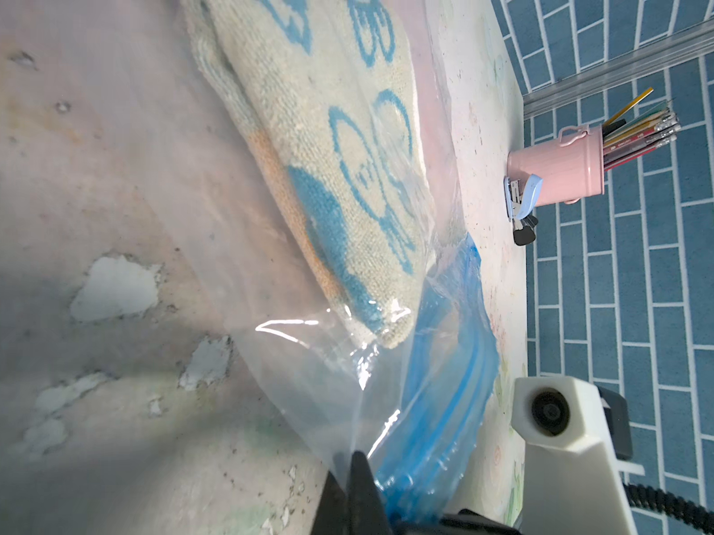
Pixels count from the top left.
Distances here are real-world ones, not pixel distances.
| range the spot at pixel (229, 173) to the spot at pixel (155, 100) | 2.8 cm |
| the spot at pixel (564, 222) depth from viewpoint | 61.6 cm |
| depth of the spot at pixel (138, 454) | 8.4 cm |
